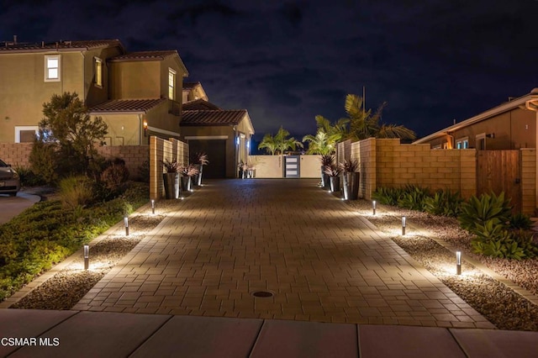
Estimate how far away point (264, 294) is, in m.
6.539
